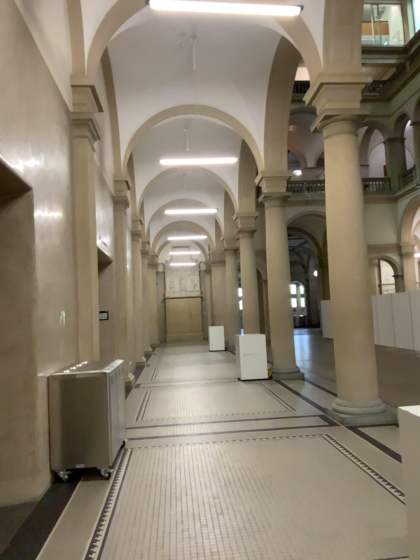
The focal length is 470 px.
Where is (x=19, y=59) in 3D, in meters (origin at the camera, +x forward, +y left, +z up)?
(3.86, 1.59, 1.82)

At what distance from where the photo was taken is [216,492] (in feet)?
12.7

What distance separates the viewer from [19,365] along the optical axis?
13.4ft

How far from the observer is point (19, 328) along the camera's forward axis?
407 cm

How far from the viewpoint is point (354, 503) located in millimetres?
3541

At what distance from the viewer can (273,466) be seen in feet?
14.5

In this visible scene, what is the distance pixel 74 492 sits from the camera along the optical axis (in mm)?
4027

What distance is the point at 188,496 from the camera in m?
3.82

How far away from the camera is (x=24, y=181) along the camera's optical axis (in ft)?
13.2

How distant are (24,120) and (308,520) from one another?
3.85 metres

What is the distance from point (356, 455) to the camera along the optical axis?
15.2 ft

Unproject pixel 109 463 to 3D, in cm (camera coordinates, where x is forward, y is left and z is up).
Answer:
(454, 99, -181)

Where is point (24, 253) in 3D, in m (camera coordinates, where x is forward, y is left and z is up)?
(4.13, 1.66, 0.22)

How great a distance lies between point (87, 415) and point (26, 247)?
1681 millimetres

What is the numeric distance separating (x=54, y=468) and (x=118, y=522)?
1.17m
